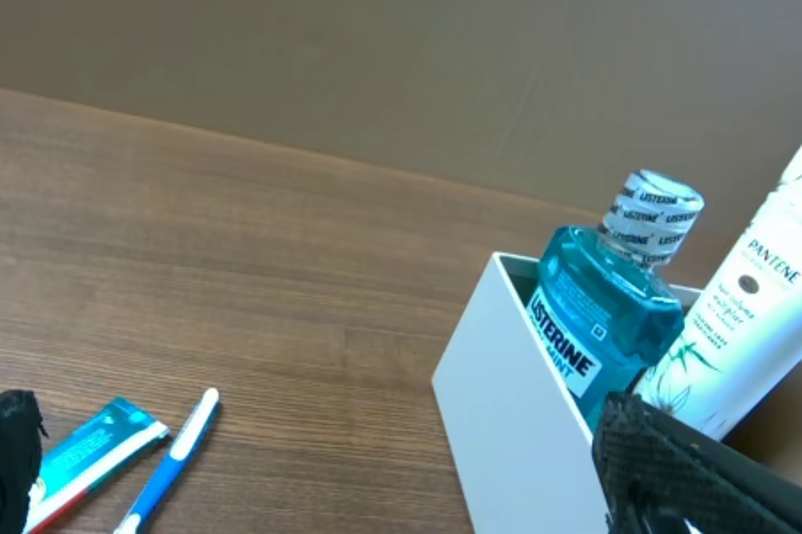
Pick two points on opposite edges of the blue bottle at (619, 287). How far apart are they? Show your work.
True size ≈ 7.0 cm
Edge pixels: (557, 230), (675, 339)
Size in pixels = √((675 − 557)² + (339 − 230)²) = 161 px
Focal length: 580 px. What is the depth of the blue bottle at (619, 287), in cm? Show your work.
Distance from the camera = focal length × true size ÷ size in pixels = 580 × 7.0 ÷ 161 = 25.2 cm
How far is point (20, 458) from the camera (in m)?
0.089
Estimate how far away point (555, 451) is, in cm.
22.4
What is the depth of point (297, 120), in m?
0.602
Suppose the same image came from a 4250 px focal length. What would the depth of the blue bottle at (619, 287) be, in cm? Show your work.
Distance from the camera = focal length × true size ÷ size in pixels = 4250 × 7.0 ÷ 161 = 184.8 cm
